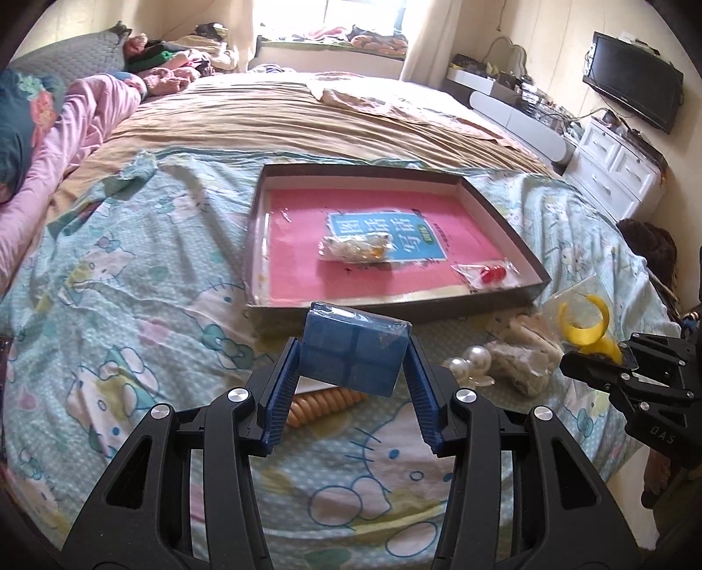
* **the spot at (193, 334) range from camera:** 0.180 meters.
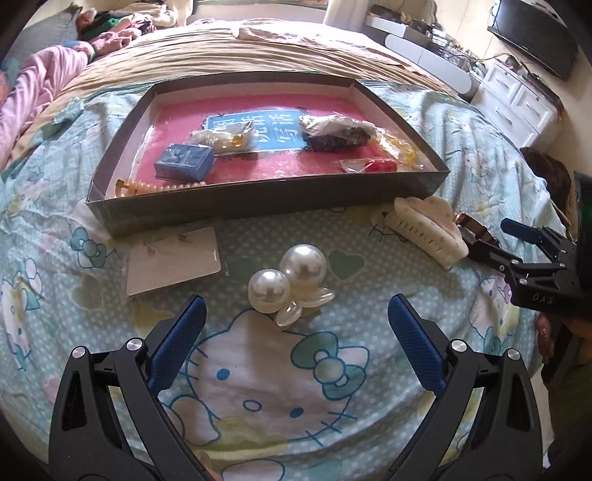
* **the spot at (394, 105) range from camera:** 0.318 meters.
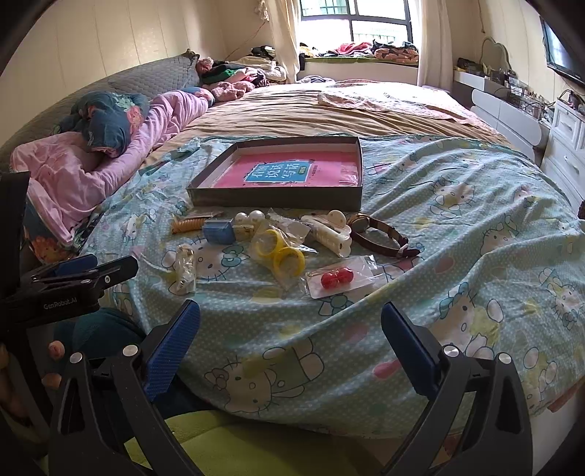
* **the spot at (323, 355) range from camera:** 0.185 meters.
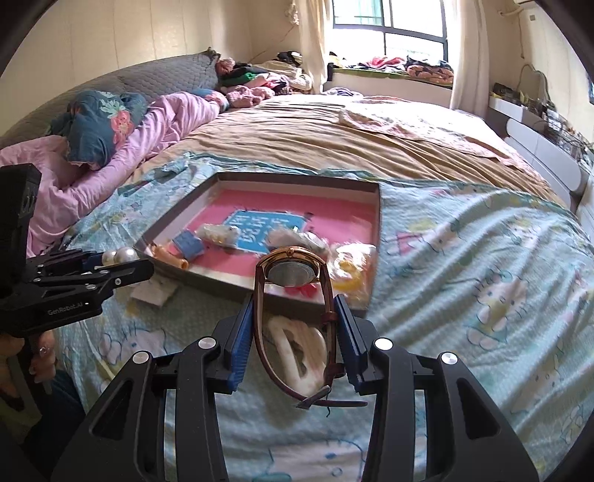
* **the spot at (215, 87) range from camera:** 1.643 meters.
